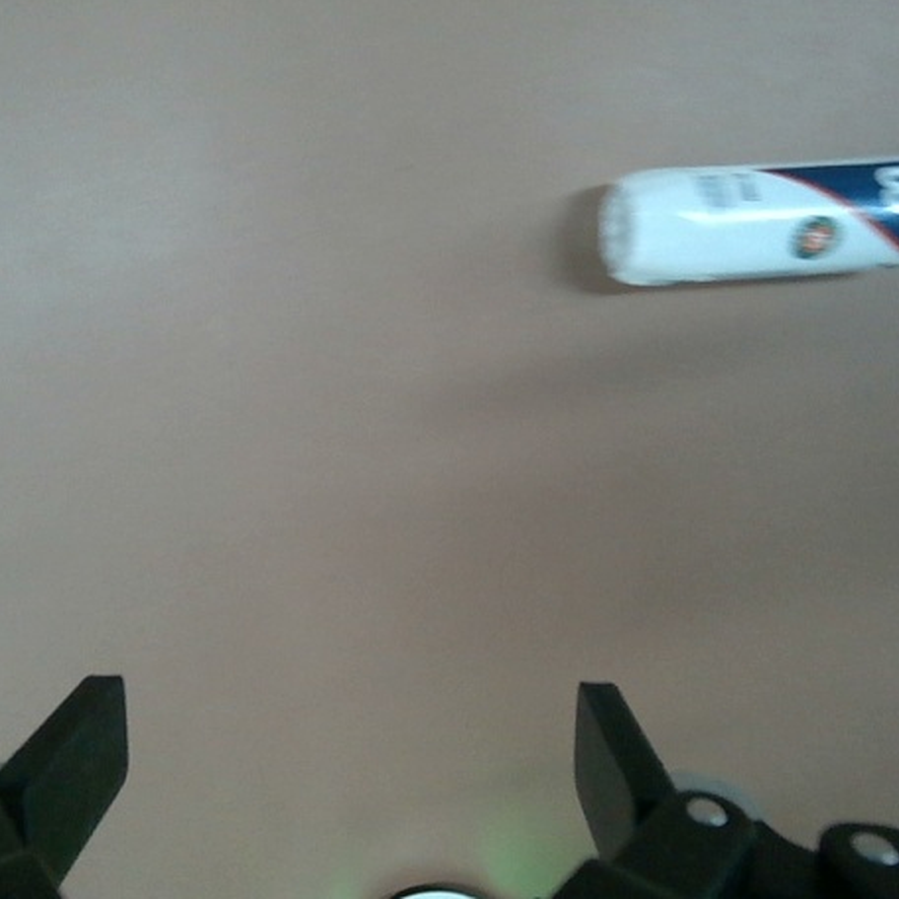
- Estimate the distance between the fingertips and the can. (in m)
- The straight-line distance between the gripper tips and the can is 0.445 m.
